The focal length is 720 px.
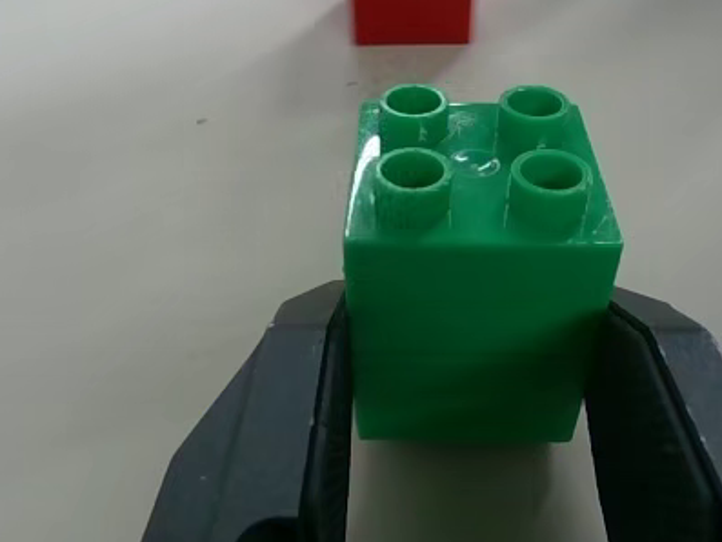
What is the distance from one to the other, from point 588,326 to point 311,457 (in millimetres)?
41

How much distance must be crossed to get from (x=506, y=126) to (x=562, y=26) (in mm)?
120

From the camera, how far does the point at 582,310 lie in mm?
86

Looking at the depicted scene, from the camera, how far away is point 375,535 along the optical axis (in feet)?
0.310

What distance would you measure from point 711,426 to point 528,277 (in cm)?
2.7

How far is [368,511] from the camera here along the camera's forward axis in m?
0.096

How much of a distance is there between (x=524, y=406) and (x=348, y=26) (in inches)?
5.54

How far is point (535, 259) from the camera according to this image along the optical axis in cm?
8.1

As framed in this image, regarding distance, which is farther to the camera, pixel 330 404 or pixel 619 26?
pixel 619 26

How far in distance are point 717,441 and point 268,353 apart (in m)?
0.045

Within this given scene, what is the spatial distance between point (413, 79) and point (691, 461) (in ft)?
0.463

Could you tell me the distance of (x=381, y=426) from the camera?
0.101 m

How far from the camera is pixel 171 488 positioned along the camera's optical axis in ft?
0.213

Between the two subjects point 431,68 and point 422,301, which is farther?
point 431,68

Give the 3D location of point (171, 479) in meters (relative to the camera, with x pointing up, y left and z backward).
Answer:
(-0.019, 0.017, -0.065)

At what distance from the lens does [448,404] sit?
0.100 m

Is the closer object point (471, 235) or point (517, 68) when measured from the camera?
point (471, 235)

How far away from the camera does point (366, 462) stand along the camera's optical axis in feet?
0.327

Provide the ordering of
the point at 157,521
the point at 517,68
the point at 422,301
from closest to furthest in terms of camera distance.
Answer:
the point at 157,521
the point at 422,301
the point at 517,68

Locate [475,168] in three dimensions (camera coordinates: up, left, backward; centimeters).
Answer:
(1.4, -1.5, -9.3)

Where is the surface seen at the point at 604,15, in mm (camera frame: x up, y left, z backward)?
(74, -70, -200)

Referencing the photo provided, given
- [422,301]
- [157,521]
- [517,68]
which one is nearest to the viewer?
[157,521]

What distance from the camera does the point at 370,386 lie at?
0.099 m
